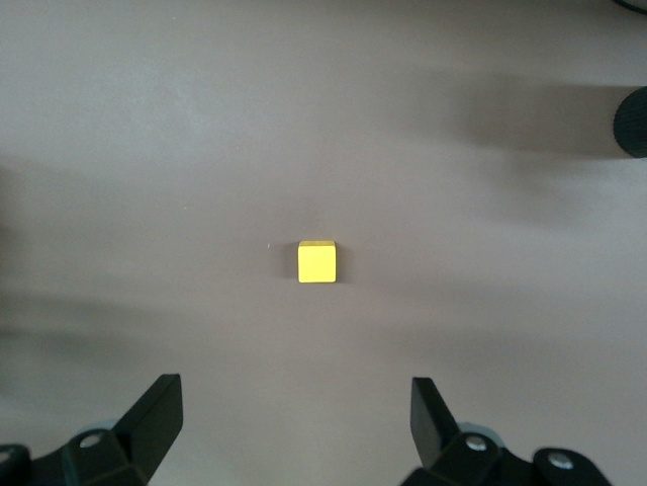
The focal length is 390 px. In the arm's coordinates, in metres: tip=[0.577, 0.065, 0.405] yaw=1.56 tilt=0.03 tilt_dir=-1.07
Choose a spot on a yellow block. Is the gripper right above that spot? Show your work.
Yellow block: at (317, 255)
Spot straight below the gripper: (321, 254)
Error right in the image ≈ -0.005 m
Error up in the image ≈ -0.001 m
Image right, in the arm's axes = (cos(yaw), sin(yaw)) = (cos(1.56), sin(1.56)) = (0.011, 1.000)
Image up, in the arm's axes = (-sin(yaw), cos(yaw)) = (-1.000, 0.011)
Move = error right × image right + error up × image up = -0.005 × (0.011, 1.000) + (-0.001) × (-1.000, 0.011) = (0.001, -0.005) m
New position = tip + move = (0.577, 0.065) + (0.001, -0.005) = (0.578, 0.060) m
Distance to move = √(0.001² + (-0.005)²) = 0.005 m
Lined up (within 0.02 m)? 0.005 < 0.02, so yes
